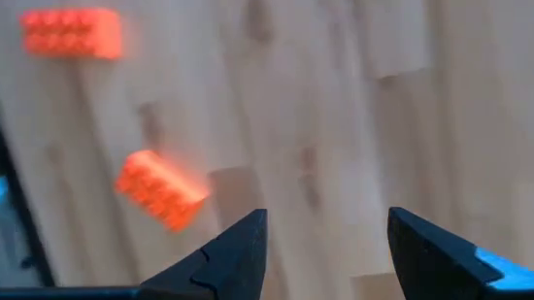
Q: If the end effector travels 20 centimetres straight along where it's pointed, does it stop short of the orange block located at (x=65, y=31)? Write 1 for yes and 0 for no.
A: 0
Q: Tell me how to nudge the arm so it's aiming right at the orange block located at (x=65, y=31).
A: Approximately 18.4 centimetres left and 6.9 centimetres up.
